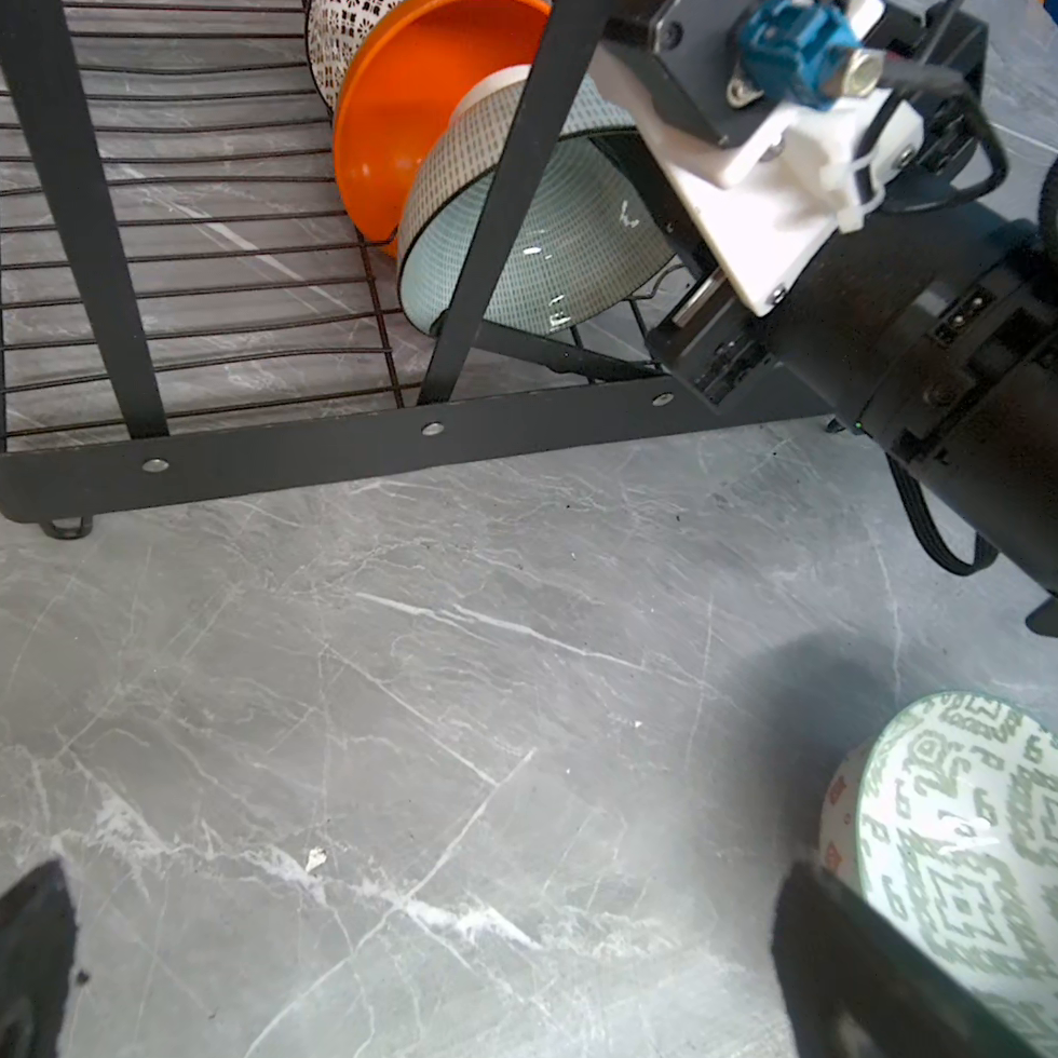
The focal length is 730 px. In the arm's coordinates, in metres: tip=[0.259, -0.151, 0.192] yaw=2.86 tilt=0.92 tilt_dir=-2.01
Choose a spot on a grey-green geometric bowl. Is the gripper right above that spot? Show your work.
Grey-green geometric bowl: at (1014, 865)
Spot straight below the gripper: (314, 874)
Offset right in the image ≈ 0.274 m
Offset up in the image ≈ 0.000 m
Image right, in the arm's axes = (cos(yaw), sin(yaw)) = (cos(2.86), sin(2.86)) = (-0.961, 0.278)
Image up, in the arm's axes = (-sin(yaw), cos(yaw)) = (-0.278, -0.961)
Move = offset right · image right + offset up · image up = 0.274 · (-0.961, 0.278) + 0.000 · (-0.278, -0.961) = (-0.263, 0.076) m
New position = tip + move = (0.259, -0.151) + (-0.263, 0.076) = (-0.004, -0.075) m
Length of the move = √((-0.263)² + 0.076²) = 0.274 m
Lined up (within 0.02 m)? 0.274 ≥ 0.02, so no
